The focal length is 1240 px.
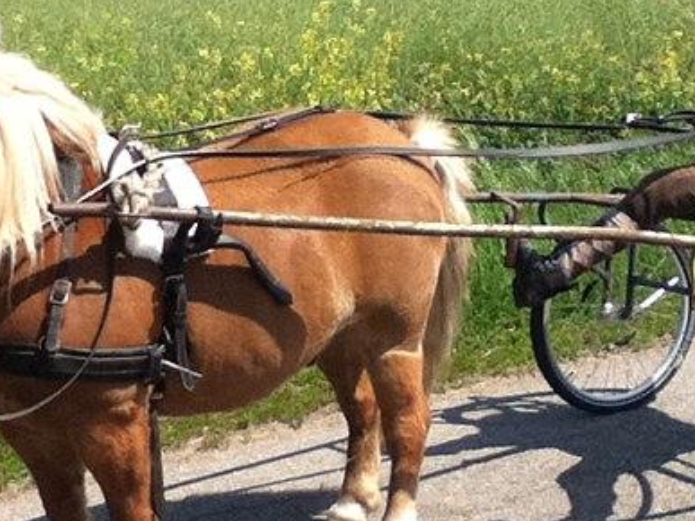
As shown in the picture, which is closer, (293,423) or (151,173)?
(151,173)

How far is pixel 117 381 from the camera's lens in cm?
340

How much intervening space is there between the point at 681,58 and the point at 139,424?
30.7 feet

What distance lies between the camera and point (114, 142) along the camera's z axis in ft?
11.7

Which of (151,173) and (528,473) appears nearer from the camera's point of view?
(151,173)

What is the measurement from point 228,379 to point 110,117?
621 centimetres

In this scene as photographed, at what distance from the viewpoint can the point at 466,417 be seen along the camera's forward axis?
18.6 feet

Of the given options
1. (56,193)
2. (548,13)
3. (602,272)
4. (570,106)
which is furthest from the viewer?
(548,13)

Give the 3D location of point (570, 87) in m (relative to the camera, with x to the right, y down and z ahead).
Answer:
(1.90, -1.48, 10.62)

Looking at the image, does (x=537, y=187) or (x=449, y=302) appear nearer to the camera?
(x=449, y=302)

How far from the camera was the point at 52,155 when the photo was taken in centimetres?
329

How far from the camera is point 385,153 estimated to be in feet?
13.3

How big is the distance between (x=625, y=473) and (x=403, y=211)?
5.52 ft

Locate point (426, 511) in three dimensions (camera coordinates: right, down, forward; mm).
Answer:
(298, 944, 4676)

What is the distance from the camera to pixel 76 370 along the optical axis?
3.28 meters

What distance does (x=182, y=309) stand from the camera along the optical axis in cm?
349

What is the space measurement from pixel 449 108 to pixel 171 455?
6.16m

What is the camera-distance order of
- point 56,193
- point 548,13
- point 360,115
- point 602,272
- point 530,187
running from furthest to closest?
point 548,13, point 530,187, point 602,272, point 360,115, point 56,193

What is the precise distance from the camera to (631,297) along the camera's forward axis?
5.25m

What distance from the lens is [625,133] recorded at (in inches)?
377

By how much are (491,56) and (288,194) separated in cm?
834

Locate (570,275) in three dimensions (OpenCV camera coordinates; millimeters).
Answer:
(816, 56, 4559)

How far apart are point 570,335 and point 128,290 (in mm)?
3292
